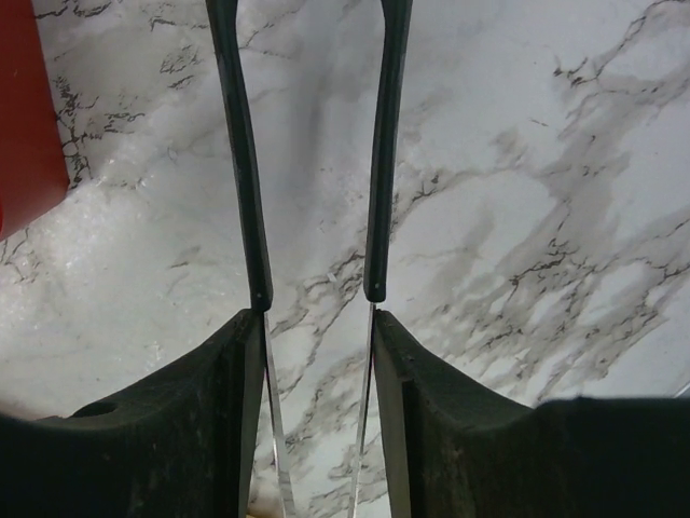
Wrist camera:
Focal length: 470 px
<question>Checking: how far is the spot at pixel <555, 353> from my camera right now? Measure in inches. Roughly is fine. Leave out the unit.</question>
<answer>10</answer>
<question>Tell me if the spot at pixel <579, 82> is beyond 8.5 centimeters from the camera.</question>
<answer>yep</answer>
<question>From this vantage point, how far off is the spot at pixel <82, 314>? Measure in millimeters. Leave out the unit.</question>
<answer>184</answer>
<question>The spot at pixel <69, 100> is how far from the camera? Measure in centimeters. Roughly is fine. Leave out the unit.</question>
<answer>16</answer>
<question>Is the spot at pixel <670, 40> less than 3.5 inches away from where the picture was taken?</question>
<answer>nope</answer>
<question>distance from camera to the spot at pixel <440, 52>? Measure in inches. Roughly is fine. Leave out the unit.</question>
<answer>7</answer>
